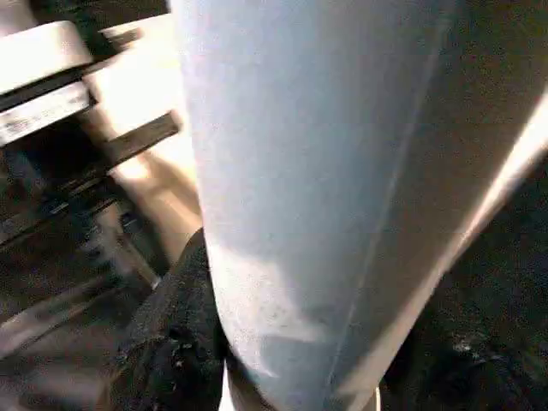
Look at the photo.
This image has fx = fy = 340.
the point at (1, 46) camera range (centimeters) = 13.9
